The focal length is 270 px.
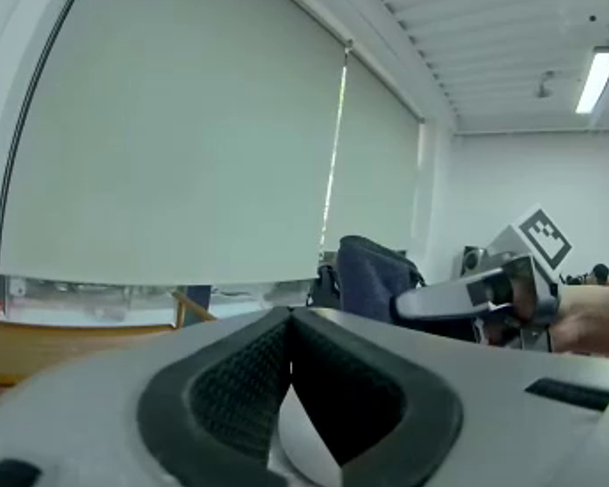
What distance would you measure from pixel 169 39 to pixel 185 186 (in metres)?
0.706

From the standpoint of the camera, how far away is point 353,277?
219 millimetres

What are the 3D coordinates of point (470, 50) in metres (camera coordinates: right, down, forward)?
(1.727, -1.831, 1.992)

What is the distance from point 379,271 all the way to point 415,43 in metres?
2.924

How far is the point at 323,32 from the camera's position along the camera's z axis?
5.211 feet

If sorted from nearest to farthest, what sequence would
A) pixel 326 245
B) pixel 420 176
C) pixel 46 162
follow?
pixel 46 162 < pixel 326 245 < pixel 420 176

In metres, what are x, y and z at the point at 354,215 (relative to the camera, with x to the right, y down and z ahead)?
(0.415, -0.225, 2.167)

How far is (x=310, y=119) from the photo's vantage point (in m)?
1.631

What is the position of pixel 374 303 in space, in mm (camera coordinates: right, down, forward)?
(54, 47, 208)

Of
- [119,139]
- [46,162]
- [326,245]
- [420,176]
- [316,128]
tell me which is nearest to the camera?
[46,162]

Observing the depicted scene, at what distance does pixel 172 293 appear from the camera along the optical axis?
103.0 cm

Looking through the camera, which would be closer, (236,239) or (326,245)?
(236,239)

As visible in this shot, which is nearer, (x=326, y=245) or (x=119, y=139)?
(x=119, y=139)

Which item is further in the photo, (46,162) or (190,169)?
(190,169)

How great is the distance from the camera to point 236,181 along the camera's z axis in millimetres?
1311

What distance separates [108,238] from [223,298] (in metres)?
0.992

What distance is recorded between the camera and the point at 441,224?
346.0 cm

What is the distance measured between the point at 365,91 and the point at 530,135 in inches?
123.59

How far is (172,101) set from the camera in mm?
988

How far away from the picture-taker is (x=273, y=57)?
132.4 cm

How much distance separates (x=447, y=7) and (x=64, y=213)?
9.533ft

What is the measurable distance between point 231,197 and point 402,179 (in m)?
2.152

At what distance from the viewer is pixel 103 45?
70.9 centimetres
